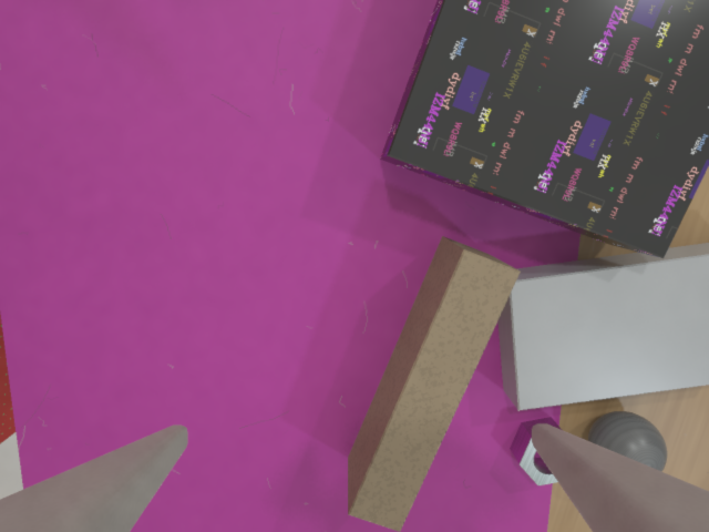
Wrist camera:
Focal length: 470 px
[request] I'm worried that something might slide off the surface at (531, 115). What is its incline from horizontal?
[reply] About 0°.
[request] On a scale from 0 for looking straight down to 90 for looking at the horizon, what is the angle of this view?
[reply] About 11°.
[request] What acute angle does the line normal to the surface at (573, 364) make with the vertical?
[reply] About 0°.
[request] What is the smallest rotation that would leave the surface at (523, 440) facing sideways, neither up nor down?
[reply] About 1°.
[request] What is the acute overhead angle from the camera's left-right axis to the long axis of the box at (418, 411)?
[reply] About 69°.
